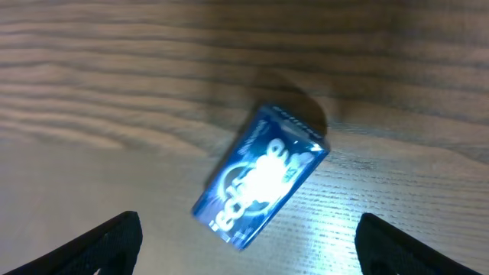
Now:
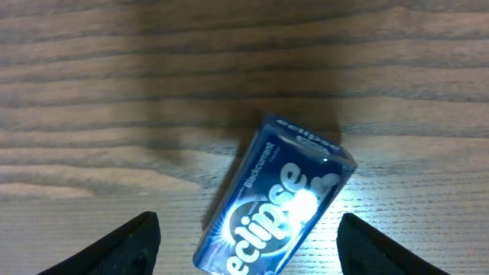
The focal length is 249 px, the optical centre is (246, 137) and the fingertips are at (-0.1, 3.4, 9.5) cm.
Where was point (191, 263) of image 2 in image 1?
[190, 213]
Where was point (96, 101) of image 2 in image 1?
[140, 73]
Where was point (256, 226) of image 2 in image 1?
[244, 187]
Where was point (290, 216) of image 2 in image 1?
[271, 183]
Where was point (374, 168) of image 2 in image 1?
[350, 161]
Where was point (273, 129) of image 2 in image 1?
[267, 111]
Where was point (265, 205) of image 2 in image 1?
[252, 171]
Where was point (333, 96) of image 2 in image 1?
[323, 95]
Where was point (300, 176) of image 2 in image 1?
[283, 151]
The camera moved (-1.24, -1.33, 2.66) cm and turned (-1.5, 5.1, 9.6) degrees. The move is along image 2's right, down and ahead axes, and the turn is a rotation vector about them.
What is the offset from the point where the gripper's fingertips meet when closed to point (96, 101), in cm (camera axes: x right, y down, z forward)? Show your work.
Match in image 1: (140, 73)
Lens distortion: small
Corrected for the turn = (140, 73) rotated by (1.5, -5.1, -9.6) degrees = (102, 84)
Disparity in y = 84 - 101 = -17 px
Pixels from centre = 84 - 137 = -53 px
Depth = (focal length × move down - pixels from centre × move ahead) / disparity = (249 × (-1.33) - (-53) × 2.66) / (-17) = (-331.17 - (-140.98)) / (-17) = -190.19 / (-17) = 11.2 cm
Right of the camera = (x - centre x) × depth / focal length = (96 - 246) × 11.2 / 249 = -6.7 cm
Down from the camera = (y - centre y) × depth / focal length = (101 - 137) × 11.2 / 249 = -1.6 cm
Offset = (right, down, depth) - fingertips = (-6.7, -1.6, 11.2) - (-0.1, 3.4, 9.5) = (-6.6, -5.0, 1.7) cm
Would closing now pinch that exact spot? no
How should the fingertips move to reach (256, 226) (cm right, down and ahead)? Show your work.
Match in image 1: (244, 187)
Lens distortion: small
Corrected for the turn = (244, 187) rotated by (1.5, -5.1, -9.6) degrees = (230, 182)
Disparity in y = 182 - 226 = -44 px
Pixels from centre = 182 - 137 = 45 px
Depth = (focal length × move down - pixels from centre × move ahead) / disparity = (249 × (-1.33) - 45 × 2.66) / (-44) = (-331.17 - 119.7) / (-44) = -450.87 / (-44) = 10.2 cm
Right of the camera = (x - centre x) × depth / focal length = (256 - 246) × 10.2 / 249 = 0.4 cm
Down from the camera = (y - centre y) × depth / focal length = (226 - 137) × 10.2 / 249 = 3.6 cm
Offset = (right, down, depth) - fingertips = (0.4, 3.6, 10.2) - (-0.1, 3.4, 9.5) = (0.5, 0.2, 0.7) cm
Would closing now pinch that exact spot? yes
